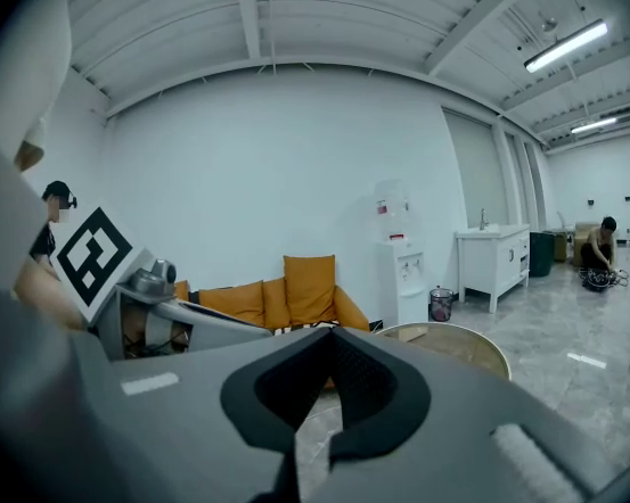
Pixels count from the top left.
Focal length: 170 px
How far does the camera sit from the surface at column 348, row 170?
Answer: 4 ft
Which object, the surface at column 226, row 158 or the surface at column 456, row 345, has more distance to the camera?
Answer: the surface at column 226, row 158
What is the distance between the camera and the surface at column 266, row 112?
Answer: 4 ft
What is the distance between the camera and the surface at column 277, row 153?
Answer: 4 ft
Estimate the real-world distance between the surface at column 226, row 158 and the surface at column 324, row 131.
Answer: 3 ft
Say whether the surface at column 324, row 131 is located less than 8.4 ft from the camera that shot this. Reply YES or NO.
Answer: YES
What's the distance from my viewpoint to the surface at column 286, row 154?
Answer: 4 ft
